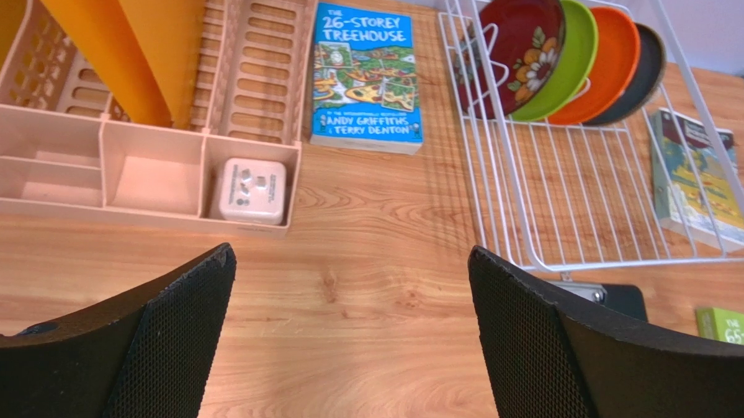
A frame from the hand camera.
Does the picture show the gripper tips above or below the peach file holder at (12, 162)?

The gripper tips appear below the peach file holder at (12, 162) in the picture.

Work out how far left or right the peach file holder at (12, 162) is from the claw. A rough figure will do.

The left/right gap between the gripper fingers and the peach file holder measures 28 centimeters to the left.

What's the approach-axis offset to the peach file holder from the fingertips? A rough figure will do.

The forward offset of the peach file holder from the gripper's fingertips along the approach axis is 15 centimeters.

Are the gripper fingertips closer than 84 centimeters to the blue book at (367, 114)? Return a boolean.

true

